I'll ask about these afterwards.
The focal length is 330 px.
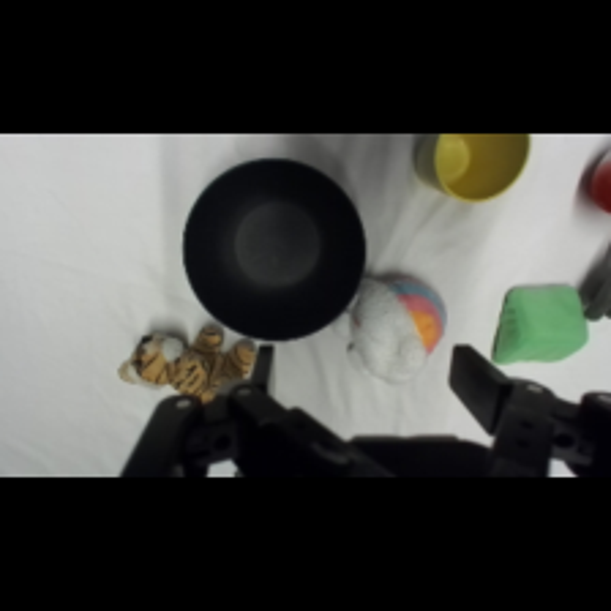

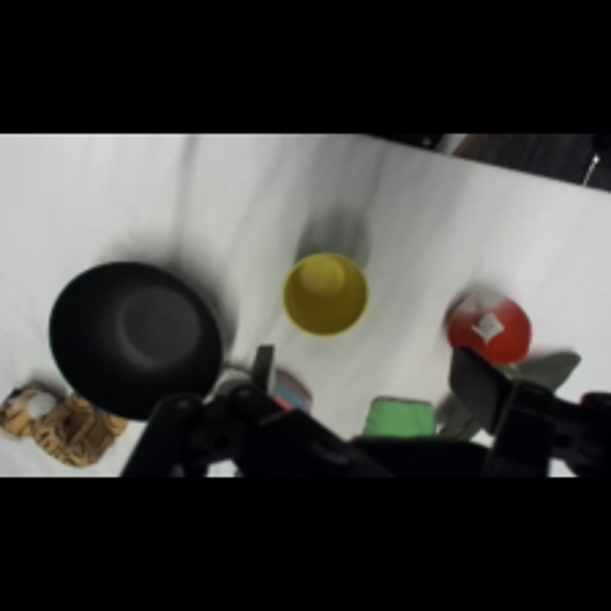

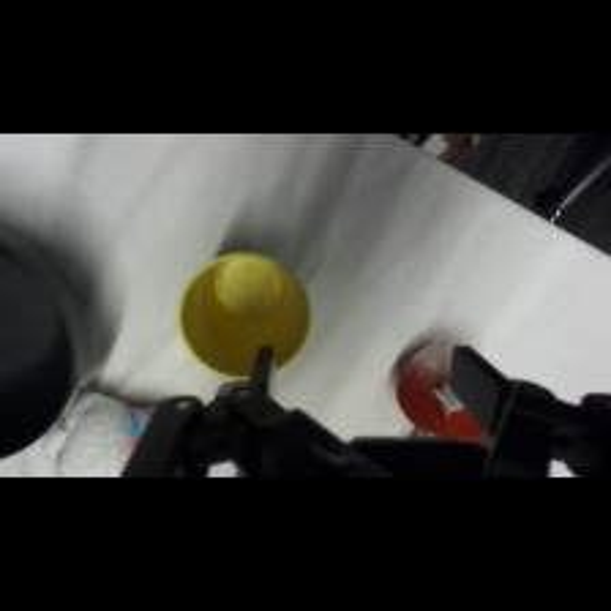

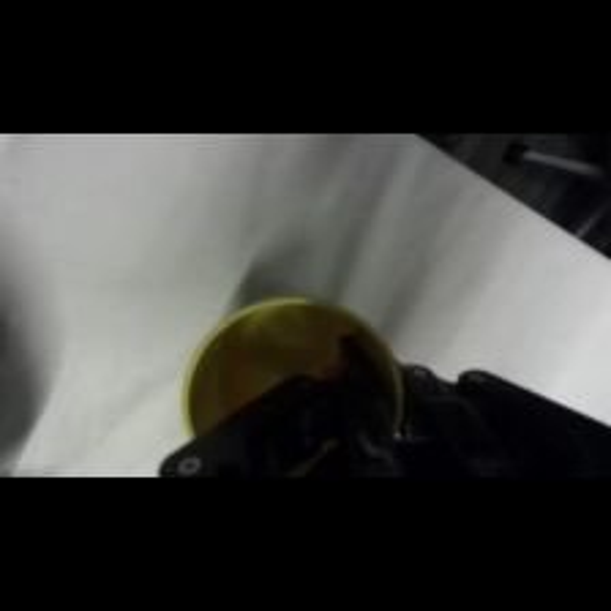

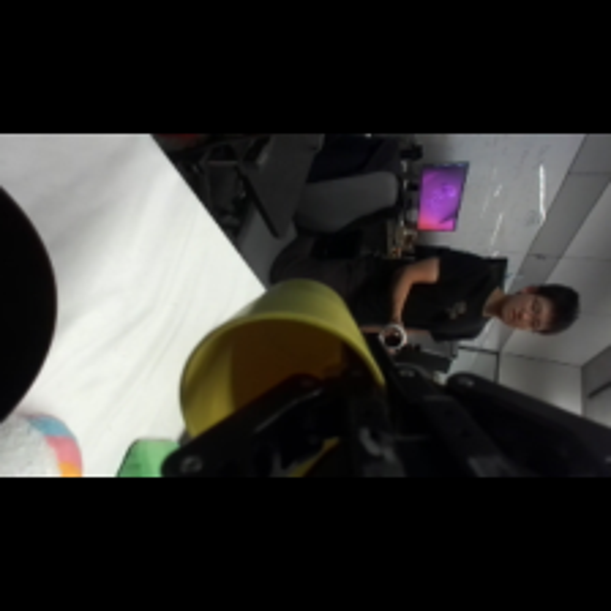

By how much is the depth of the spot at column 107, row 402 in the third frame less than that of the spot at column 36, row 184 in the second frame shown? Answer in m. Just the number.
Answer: 0.086
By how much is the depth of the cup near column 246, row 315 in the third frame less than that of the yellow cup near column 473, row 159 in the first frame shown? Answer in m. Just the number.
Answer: 0.066
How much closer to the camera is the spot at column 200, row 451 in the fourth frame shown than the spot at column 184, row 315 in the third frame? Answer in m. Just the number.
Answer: 0.122
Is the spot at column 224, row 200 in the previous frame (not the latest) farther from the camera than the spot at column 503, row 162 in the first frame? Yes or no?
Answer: no
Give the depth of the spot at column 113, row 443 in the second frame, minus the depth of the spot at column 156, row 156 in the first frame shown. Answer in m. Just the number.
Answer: 0.078
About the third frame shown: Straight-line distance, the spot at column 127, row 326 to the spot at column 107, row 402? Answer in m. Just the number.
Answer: 0.062
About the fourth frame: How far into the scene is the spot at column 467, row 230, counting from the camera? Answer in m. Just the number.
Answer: 0.207
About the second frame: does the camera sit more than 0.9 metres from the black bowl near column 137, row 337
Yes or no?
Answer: no
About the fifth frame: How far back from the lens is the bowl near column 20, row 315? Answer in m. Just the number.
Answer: 0.203
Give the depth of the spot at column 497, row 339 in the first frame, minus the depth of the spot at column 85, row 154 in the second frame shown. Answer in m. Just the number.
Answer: 0.076
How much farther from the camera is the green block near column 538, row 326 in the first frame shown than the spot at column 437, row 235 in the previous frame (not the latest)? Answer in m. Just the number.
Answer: 0.175
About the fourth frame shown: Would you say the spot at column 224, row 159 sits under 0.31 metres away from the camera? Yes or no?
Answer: yes
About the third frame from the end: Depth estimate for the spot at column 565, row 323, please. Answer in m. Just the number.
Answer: 0.327
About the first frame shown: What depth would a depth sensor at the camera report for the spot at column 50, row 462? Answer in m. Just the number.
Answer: 0.466
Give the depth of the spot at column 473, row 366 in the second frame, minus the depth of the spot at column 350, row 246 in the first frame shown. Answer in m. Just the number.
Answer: -0.206
